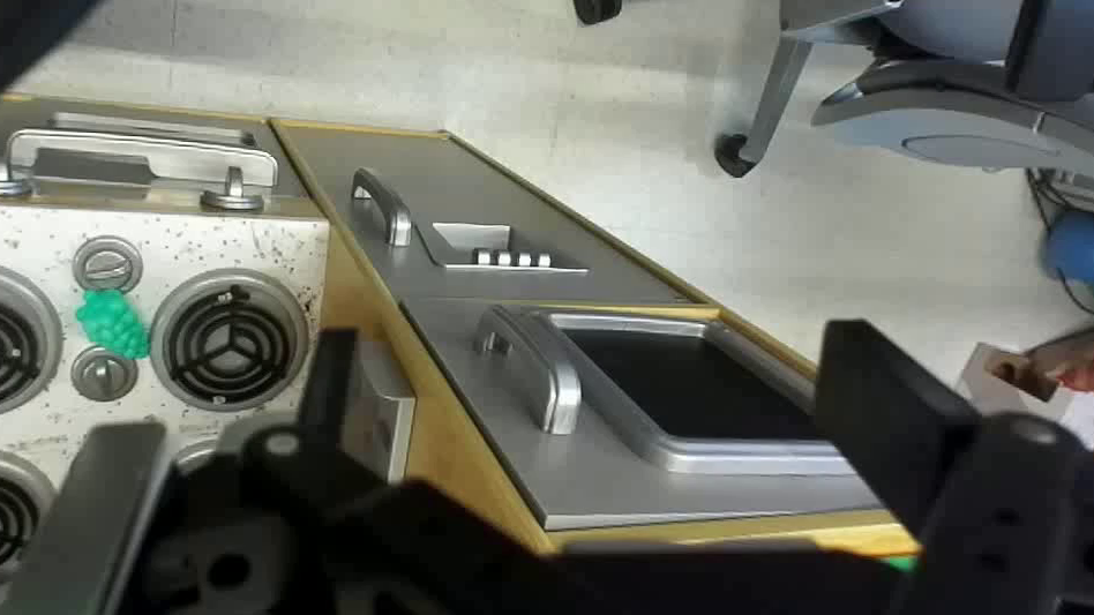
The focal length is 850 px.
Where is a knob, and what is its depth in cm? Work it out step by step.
Position in the image: (105, 372)
Edges: (74, 364), (131, 388)
Size in the image = √((131 - 74)² + (388 - 364)²) = 62 px
Real size ≈ 4.9 cm
Depth = focal length × real size / size in the image = 850 × 4.9 / 62 = 67.2 cm
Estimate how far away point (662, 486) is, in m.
0.396
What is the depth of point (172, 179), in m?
0.782
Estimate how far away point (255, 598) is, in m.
0.115
